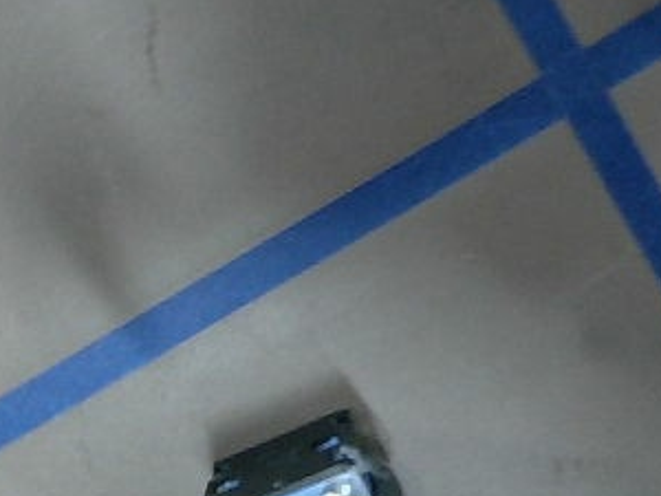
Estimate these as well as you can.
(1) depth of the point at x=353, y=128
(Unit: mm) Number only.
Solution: 207
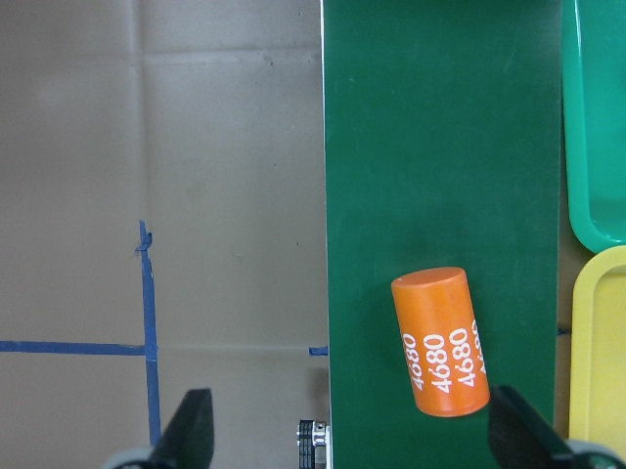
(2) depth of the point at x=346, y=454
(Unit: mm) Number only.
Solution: 312
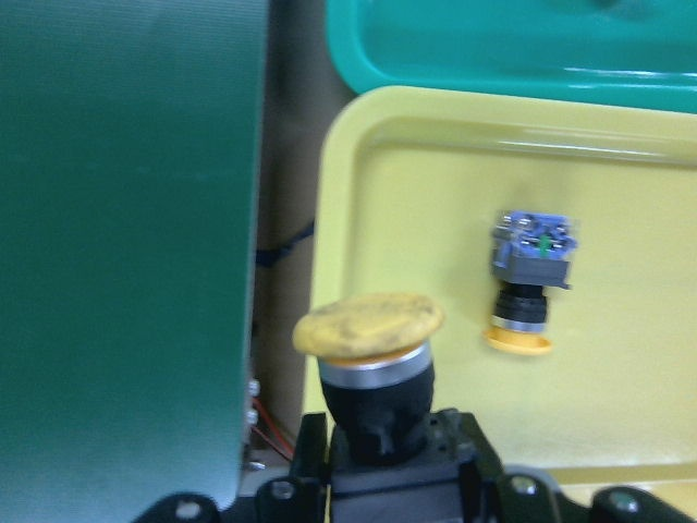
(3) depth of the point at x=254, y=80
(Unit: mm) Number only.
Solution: 191
